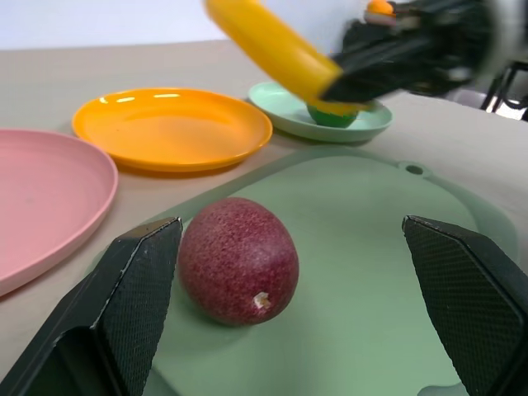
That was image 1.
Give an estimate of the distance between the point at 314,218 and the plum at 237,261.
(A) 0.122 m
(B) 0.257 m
(A) 0.122 m
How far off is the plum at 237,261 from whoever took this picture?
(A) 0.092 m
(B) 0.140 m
(B) 0.140 m
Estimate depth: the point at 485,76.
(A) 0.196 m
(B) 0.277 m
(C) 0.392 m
(A) 0.196 m
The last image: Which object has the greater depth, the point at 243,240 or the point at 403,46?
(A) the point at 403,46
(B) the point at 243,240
(A) the point at 403,46
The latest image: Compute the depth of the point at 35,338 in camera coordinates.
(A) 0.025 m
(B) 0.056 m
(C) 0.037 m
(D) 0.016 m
(B) 0.056 m
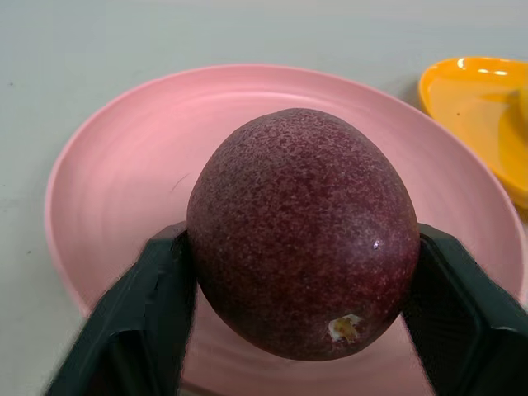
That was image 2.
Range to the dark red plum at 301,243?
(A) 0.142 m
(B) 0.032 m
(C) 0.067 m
(C) 0.067 m
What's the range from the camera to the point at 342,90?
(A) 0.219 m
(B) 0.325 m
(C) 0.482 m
(A) 0.219 m
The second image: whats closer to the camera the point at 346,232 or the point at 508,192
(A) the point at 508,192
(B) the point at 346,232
(B) the point at 346,232
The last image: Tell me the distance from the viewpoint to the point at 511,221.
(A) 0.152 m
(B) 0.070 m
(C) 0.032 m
(A) 0.152 m
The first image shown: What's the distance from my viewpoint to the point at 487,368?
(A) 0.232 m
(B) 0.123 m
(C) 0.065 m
(C) 0.065 m
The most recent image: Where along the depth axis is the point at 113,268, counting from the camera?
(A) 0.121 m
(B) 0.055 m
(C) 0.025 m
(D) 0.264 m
(A) 0.121 m
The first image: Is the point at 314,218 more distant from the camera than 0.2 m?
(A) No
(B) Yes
(B) Yes
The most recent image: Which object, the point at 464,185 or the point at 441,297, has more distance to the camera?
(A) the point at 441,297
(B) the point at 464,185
(B) the point at 464,185
